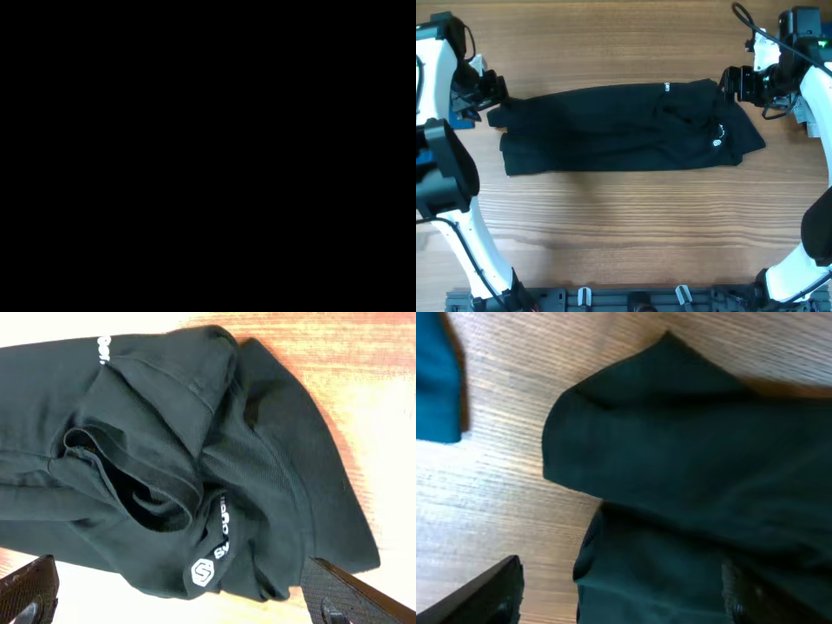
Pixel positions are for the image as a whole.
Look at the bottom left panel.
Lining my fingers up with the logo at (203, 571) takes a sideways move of 1.1 cm to the right.
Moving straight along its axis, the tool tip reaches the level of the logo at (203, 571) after 7.2 cm.
